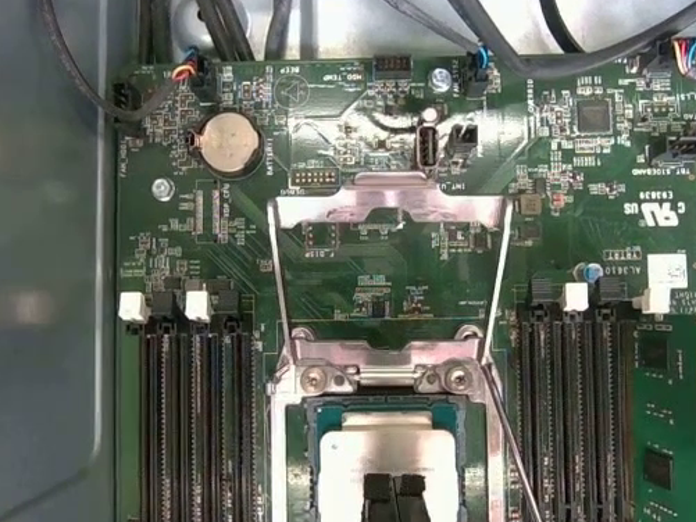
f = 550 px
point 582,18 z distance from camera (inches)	8
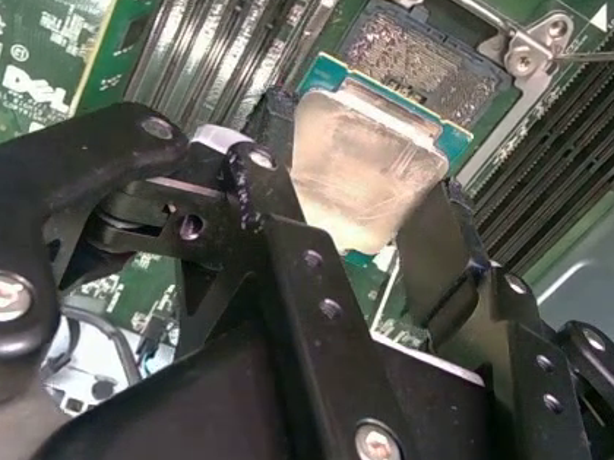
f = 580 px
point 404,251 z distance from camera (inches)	6
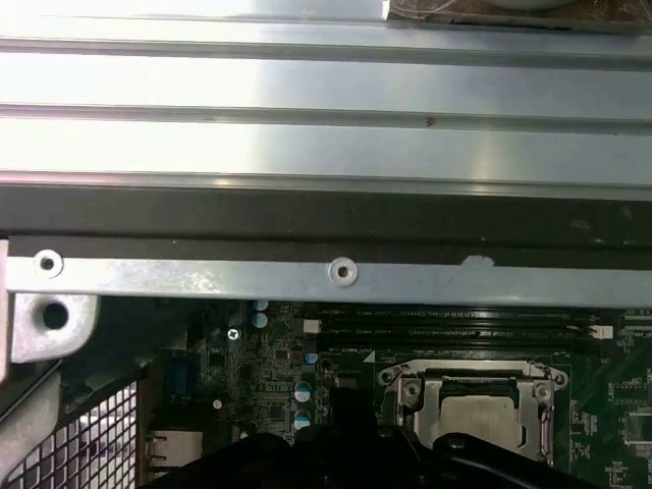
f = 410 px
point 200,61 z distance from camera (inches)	10
